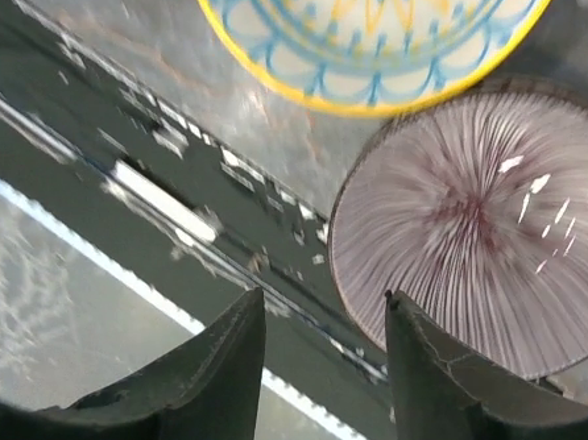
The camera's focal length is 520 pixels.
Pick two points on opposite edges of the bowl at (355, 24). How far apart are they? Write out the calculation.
True size ≈ 10.1 cm
Opposite edges: (211, 24), (533, 24)
Size in pixels = 533 - 211 = 322 px
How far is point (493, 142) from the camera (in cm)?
19.3
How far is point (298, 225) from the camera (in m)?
0.284
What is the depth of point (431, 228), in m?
0.223
